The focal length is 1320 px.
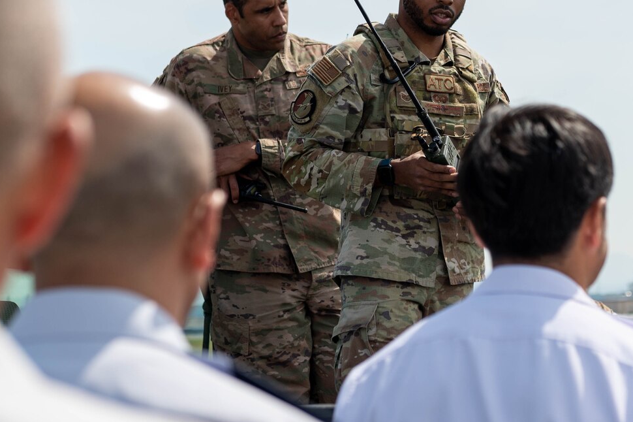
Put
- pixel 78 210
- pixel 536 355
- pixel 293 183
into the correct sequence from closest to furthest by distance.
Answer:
pixel 78 210, pixel 536 355, pixel 293 183

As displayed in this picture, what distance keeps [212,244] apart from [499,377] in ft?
2.28

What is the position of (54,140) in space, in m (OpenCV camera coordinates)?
(-0.23, -0.06, 1.21)

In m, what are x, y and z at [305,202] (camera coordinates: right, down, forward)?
(-0.06, -0.04, 6.70)

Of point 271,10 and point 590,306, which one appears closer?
point 590,306

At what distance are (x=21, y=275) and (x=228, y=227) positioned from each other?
4.49 m

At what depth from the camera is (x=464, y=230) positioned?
588 centimetres

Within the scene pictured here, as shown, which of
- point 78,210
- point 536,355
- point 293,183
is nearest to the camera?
point 78,210

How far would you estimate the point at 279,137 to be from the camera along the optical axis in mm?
6829

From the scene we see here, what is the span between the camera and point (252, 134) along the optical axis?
6.84m

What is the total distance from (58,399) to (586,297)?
193 centimetres

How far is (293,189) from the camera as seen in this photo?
22.0ft

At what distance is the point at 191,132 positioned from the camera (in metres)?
2.13

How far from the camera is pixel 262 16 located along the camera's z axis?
22.6 ft

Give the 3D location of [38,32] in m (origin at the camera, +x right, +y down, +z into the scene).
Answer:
(-0.23, -0.15, 1.12)

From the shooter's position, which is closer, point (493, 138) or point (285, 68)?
point (493, 138)

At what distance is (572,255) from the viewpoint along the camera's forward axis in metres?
2.83

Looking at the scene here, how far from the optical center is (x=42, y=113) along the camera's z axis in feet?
3.75

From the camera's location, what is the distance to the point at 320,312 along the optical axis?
22.2ft

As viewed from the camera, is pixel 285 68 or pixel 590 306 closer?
pixel 590 306

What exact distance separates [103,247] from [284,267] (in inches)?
183

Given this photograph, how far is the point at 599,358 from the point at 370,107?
3.52 m

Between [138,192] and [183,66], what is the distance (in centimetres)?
499
